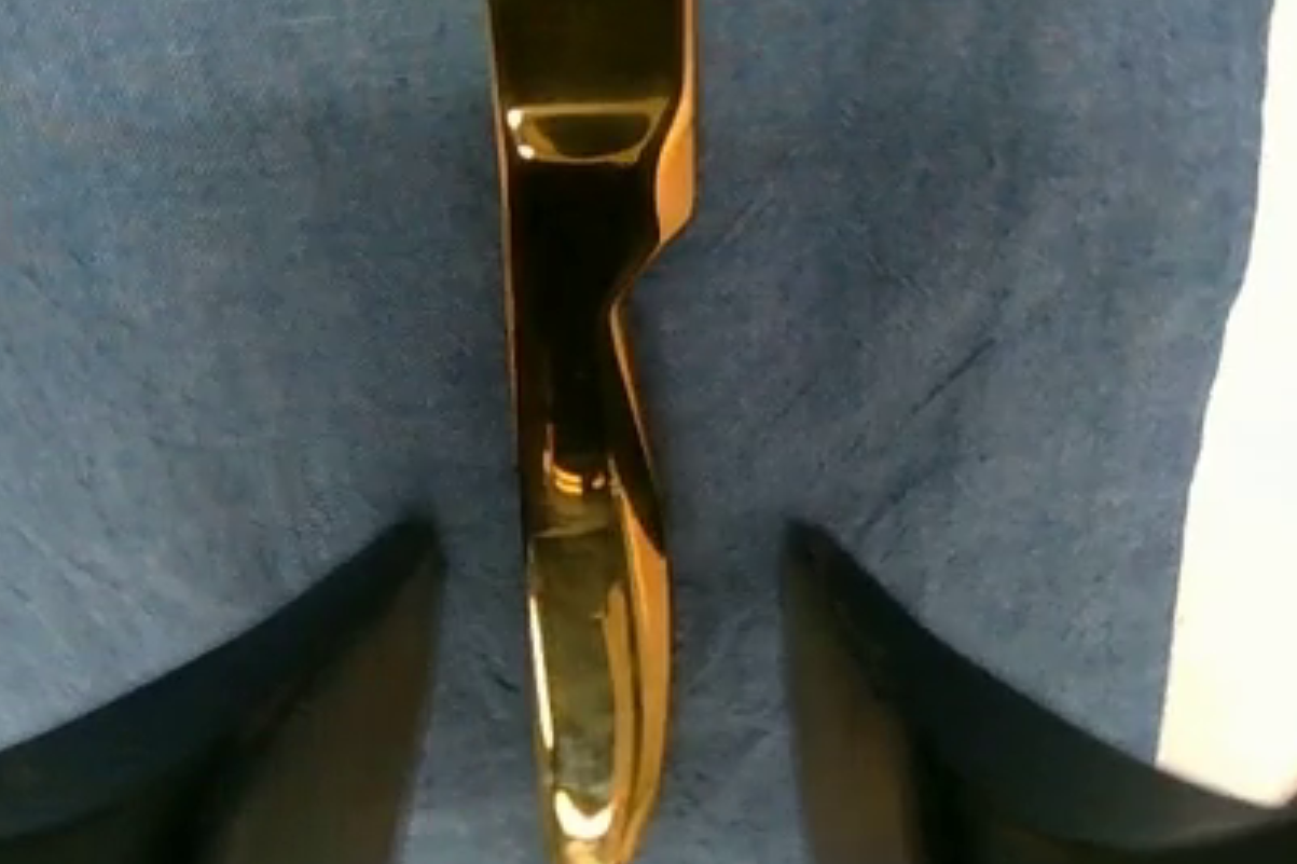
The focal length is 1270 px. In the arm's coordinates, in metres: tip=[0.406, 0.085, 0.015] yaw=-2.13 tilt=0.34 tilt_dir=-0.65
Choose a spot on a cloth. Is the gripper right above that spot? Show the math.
Cloth: pixel (59, 53)
Spot straight below the gripper: (607, 555)
Error right in the picture ≈ -0.048 m
Error up in the picture ≈ 0.060 m
Picture right, in the arm's axes = (cos(yaw), sin(yaw)) = (cos(-2.13), sin(-2.13)) = (-0.531, -0.848)
Picture up, in the arm's axes = (-sin(yaw), cos(yaw)) = (0.848, -0.531)
Move = error right × picture right + error up × picture up = -0.048 × (-0.531, -0.848) + 0.060 × (0.848, -0.531) = (0.076, 0.009) m
New position = tip + move = (0.406, 0.085) + (0.076, 0.009) = (0.482, 0.094) m
Distance to move = √(0.076² + 0.009²) = 0.077 m
Lined up (within 0.02 m)? 0.077 ≥ 0.02, so no
